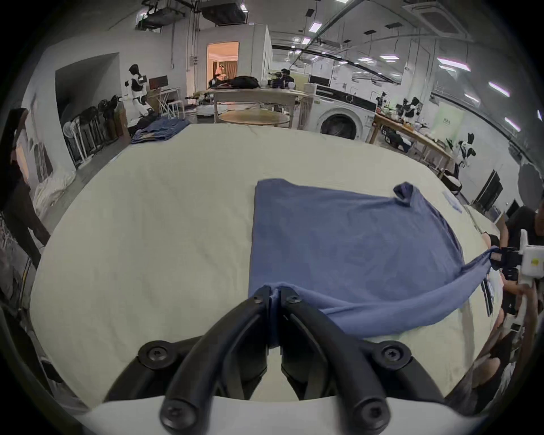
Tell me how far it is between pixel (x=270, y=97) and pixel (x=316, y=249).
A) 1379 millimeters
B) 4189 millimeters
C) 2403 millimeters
A
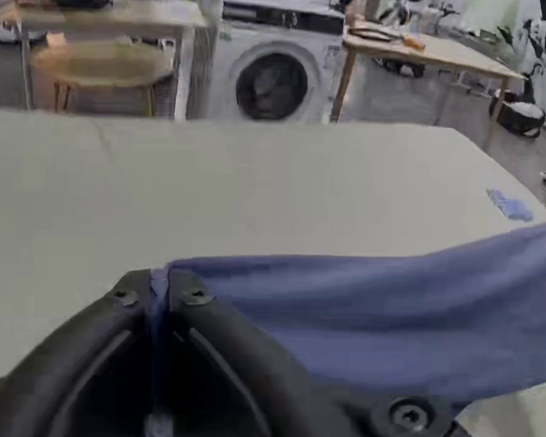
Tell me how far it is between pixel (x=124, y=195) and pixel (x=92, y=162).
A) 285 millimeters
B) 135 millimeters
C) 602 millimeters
B
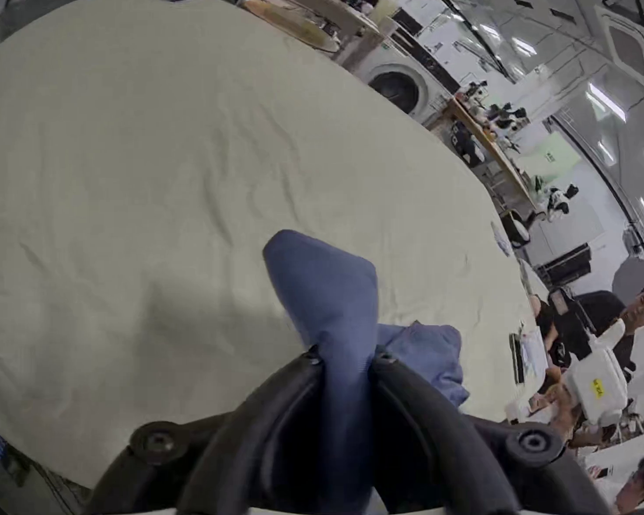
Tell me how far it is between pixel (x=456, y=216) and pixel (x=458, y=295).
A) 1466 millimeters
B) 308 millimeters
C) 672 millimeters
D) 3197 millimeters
B
